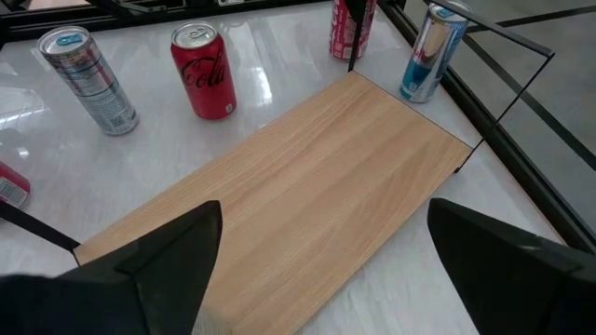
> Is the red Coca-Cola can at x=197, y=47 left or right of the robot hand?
Left for the red Coca-Cola can at x=197, y=47.
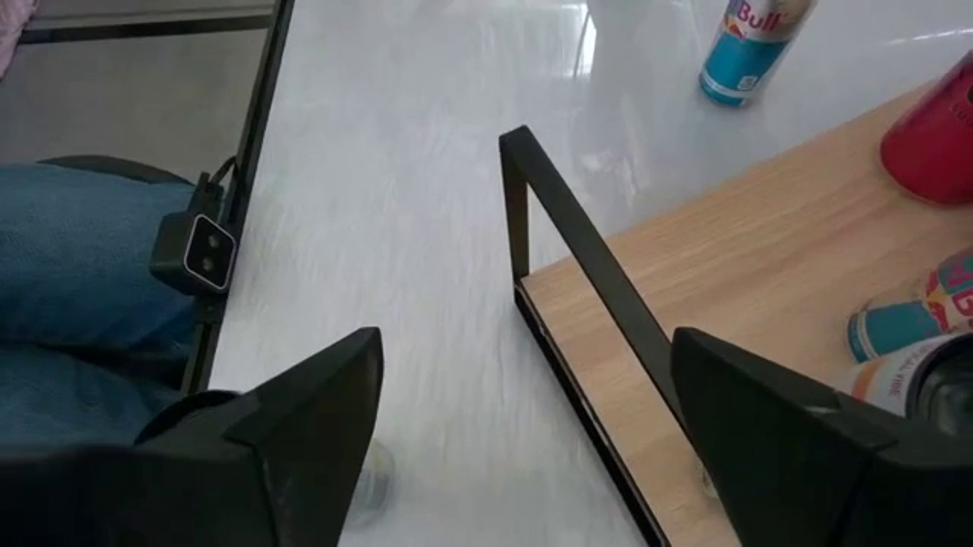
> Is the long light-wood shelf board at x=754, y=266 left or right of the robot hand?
Right for the long light-wood shelf board at x=754, y=266.
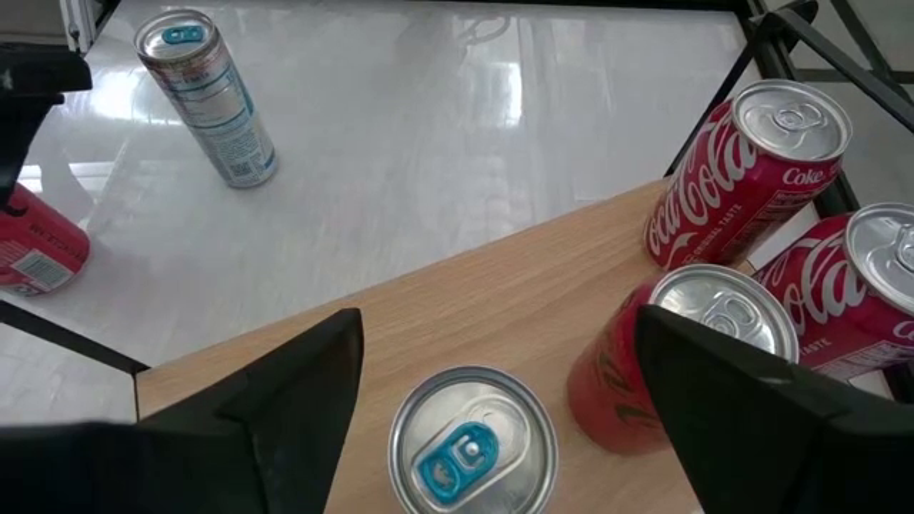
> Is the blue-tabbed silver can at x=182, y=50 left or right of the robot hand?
Left for the blue-tabbed silver can at x=182, y=50.
